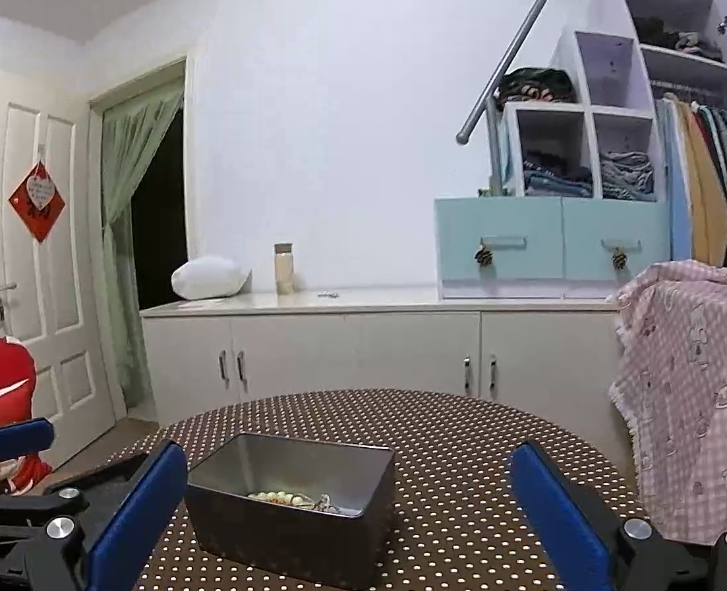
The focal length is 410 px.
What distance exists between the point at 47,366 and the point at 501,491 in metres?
2.074

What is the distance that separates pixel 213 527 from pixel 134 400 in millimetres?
2492

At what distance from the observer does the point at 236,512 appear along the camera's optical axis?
0.764ft

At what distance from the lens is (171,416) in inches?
52.31

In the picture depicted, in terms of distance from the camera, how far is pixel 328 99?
1.522 metres

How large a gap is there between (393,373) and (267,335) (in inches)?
15.38

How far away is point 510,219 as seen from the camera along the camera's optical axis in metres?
1.085

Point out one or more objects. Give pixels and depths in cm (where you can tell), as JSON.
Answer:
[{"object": "open metal tin", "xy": [284, 533], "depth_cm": 22.4}, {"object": "pale bead bracelet", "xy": [275, 497]}]

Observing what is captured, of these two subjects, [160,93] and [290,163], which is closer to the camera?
[290,163]

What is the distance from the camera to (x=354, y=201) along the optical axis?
1.544 m

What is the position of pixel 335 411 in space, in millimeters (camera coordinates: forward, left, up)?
(545, 39, -158)

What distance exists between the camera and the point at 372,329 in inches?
43.89

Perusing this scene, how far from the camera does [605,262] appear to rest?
1027 millimetres

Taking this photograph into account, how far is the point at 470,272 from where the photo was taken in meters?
1.131

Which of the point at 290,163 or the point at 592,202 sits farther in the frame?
the point at 290,163

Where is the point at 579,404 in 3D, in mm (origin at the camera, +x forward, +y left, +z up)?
(993, -602, -288)

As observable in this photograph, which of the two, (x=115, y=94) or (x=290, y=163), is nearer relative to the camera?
(x=290, y=163)

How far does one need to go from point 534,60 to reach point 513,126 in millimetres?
523
